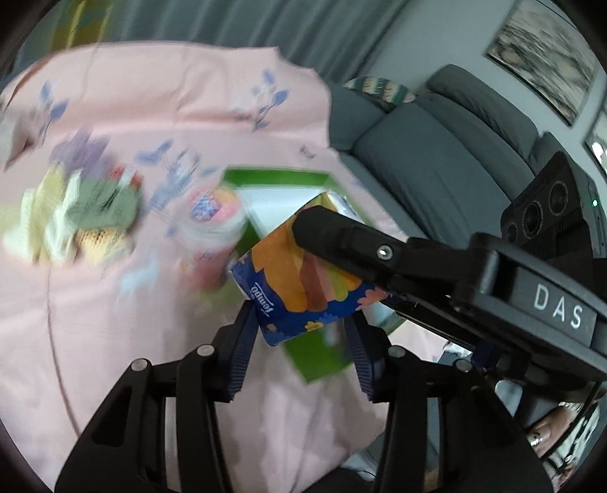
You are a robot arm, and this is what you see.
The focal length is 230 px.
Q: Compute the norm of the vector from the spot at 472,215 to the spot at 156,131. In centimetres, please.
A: My estimate is 90.6 centimetres.
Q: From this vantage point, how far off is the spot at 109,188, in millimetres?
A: Depth: 203 millimetres.
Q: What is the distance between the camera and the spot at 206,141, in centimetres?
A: Estimated at 43.1 centimetres.
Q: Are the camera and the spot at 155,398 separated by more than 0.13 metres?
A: No
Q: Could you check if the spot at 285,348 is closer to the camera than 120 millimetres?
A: No
